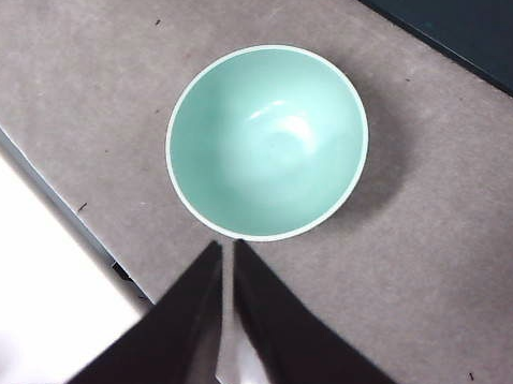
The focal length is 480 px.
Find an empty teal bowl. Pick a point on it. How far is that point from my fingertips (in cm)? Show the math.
Where the fingertips would meet: pixel (229, 256), depth ~ 12.3 cm
Empty teal bowl: pixel (267, 143), depth ~ 33.6 cm
Ahead = object depth - fingertip depth = 33.6 - 12.3 = 21.3 cm
Right of the fingertips ~ 2.9 cm
Down from the fingertips ~ -2.8 cm
Total distance = sqrt(ahead**2 + right**2 + down**2) = sqrt(21.3**2 + 2.9**2 + (-2.8)**2) = 21.7 cm
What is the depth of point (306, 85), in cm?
31.2
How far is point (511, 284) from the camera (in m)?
0.276
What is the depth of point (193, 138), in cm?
30.9
